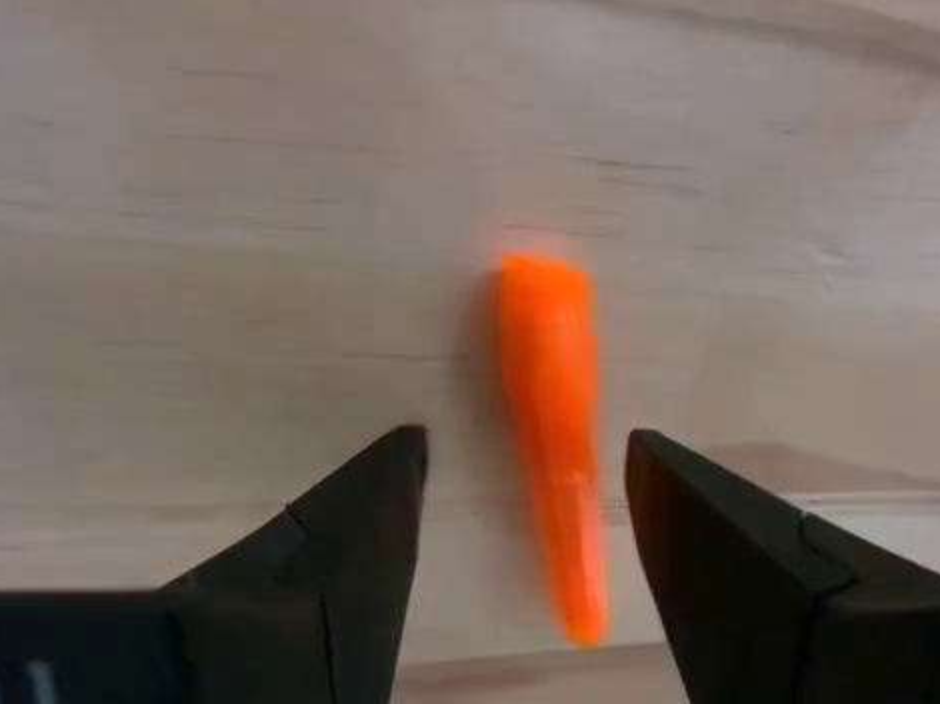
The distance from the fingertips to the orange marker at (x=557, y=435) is 0.8 centimetres.
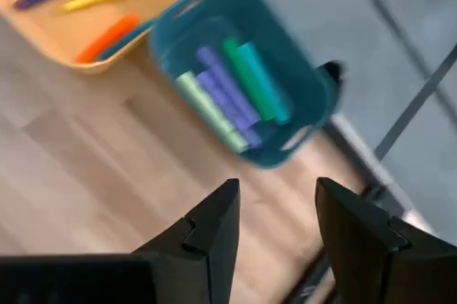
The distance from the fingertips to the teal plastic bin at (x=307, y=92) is 30.2 centimetres.
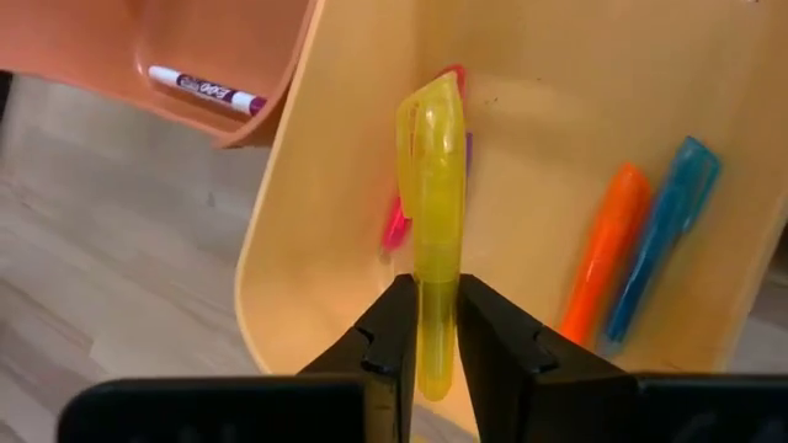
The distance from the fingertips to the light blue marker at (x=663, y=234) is 9.7 centimetres.
